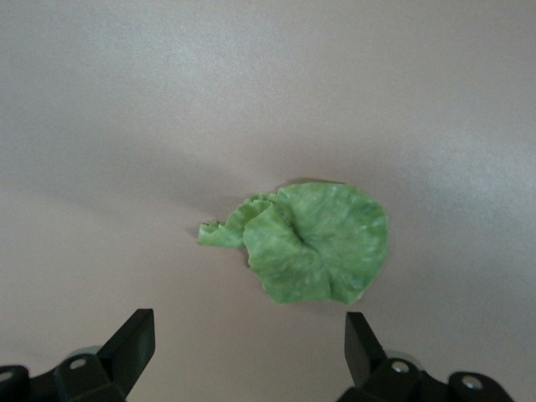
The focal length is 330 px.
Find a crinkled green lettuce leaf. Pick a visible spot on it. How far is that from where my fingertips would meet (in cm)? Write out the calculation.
Where the fingertips would meet: at (250, 327), depth ≈ 16.4 cm
Crinkled green lettuce leaf: at (313, 238), depth ≈ 25.5 cm
Forward = object depth − fingertip depth = 25.5 − 16.4 = 9.1 cm
Right of the fingertips ≈ 4.4 cm
Down from the fingertips ≈ -3.6 cm
Straight-line distance = √(forward² + right² + down²) = √(9.1² + 4.4² + (-3.6)²) = 10.7 cm
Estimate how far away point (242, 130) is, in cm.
24.3
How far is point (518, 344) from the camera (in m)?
0.271
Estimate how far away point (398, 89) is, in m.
0.226
